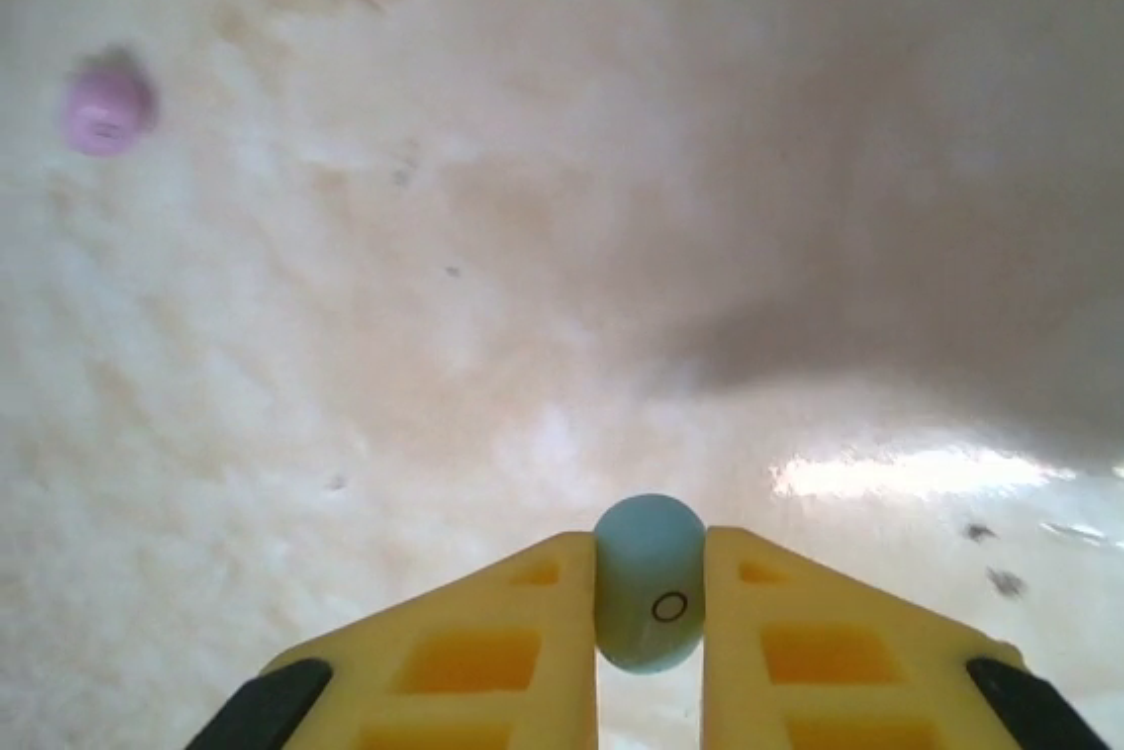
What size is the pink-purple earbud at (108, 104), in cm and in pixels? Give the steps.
Physical size ≈ 1.9 cm
Endpoints: (108, 65), (108, 154)
Size in pixels = 154 − 65 = 89 px
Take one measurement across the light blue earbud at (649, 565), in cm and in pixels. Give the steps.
Physical size ≈ 2.0 cm
Endpoints: (649, 494), (649, 674)
Size in pixels = 674 − 494 = 180 px
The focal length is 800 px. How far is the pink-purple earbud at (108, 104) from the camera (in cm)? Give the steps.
Distance from the camera = focal length × physical size / size in pixels = 800 × 1.9 / 89 = 17.1 cm
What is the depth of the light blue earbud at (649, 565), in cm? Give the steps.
Distance from the camera = focal length × physical size / size in pixels = 800 × 2.0 / 180 = 8.9 cm
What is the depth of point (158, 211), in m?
0.188
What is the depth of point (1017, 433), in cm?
10.4
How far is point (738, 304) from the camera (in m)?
0.119
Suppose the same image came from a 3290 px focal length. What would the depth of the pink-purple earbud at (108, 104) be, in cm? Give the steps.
Distance from the camera = focal length × physical size / size in pixels = 3290 × 1.9 / 89 = 70.2 cm
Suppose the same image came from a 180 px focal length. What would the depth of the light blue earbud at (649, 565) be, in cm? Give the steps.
Distance from the camera = focal length × physical size / size in pixels = 180 × 2.0 / 180 = 2.0 cm
